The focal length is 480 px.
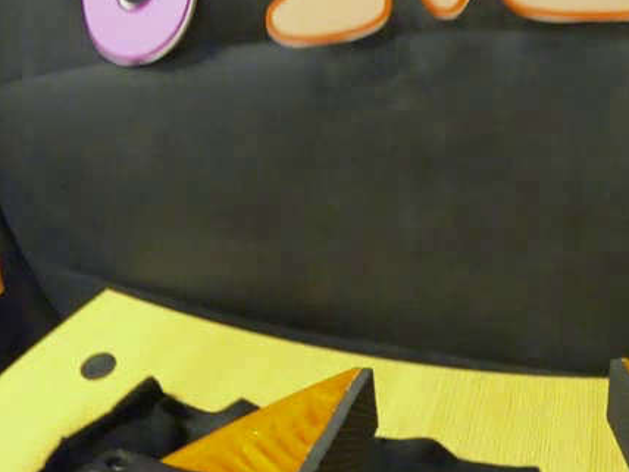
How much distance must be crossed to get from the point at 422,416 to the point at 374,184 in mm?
234

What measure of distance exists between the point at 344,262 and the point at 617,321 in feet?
0.894

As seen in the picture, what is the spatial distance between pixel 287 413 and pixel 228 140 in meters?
0.396

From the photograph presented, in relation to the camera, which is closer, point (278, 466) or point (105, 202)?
point (278, 466)

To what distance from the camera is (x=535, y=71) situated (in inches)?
12.30

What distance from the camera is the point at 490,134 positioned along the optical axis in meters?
0.355

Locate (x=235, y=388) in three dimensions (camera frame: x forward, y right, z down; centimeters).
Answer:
(46.8, -8.9, 17.1)

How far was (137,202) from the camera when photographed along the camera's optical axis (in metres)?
0.613

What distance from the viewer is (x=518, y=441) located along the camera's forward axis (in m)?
0.327

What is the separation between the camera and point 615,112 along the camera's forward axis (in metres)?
0.300

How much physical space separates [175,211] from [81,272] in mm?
334

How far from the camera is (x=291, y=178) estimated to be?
0.470 meters

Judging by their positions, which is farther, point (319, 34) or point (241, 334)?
point (241, 334)

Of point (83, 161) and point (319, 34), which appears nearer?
point (319, 34)

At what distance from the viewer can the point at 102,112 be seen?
570 millimetres

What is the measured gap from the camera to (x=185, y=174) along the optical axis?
21.06 inches

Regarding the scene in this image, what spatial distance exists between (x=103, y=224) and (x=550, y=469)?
0.661 metres

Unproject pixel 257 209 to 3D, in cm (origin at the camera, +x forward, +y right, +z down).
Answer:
(51.1, -6.1, -3.1)

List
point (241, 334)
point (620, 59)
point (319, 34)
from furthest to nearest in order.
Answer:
point (241, 334) → point (319, 34) → point (620, 59)

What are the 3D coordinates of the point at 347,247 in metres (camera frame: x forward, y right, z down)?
(0.476, 0.032, 0.012)

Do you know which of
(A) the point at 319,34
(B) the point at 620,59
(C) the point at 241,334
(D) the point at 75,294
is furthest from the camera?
(D) the point at 75,294

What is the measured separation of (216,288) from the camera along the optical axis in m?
0.601

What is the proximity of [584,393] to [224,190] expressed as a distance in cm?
42.2
